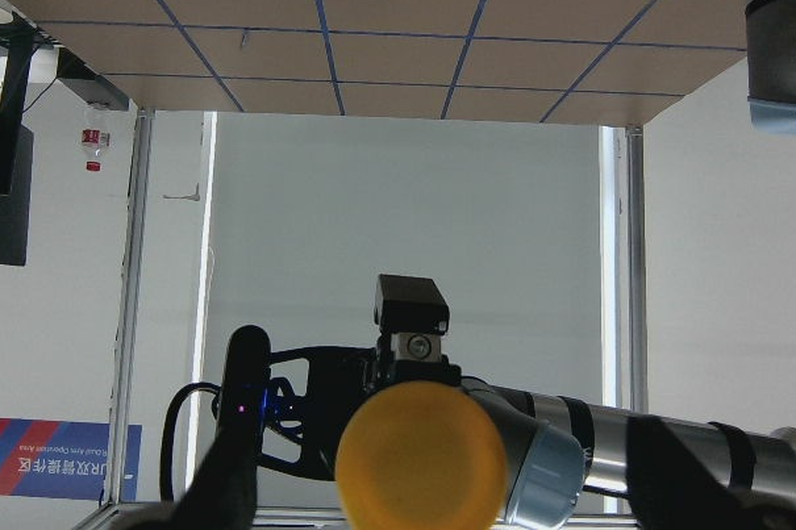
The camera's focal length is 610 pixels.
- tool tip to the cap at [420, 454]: 0.008 m
